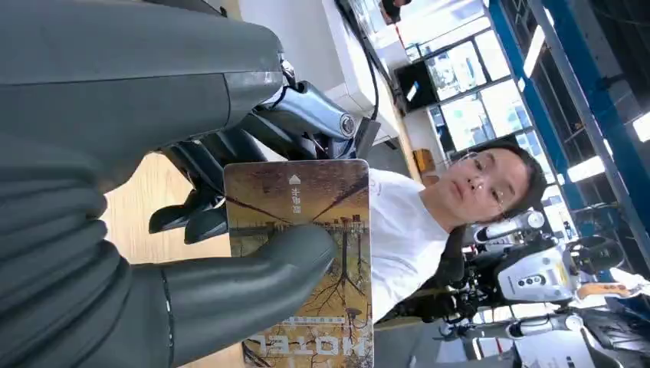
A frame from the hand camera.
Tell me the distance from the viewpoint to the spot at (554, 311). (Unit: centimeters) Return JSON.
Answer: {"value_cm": 155.4}
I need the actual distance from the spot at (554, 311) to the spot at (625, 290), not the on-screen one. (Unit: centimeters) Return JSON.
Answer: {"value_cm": 30.4}
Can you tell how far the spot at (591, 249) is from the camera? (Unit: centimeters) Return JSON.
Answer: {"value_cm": 144.7}
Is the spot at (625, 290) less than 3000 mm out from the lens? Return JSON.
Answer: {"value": true}
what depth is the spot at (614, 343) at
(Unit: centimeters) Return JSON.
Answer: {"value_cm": 271.6}
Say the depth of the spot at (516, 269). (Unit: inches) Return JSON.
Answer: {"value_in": 58.6}
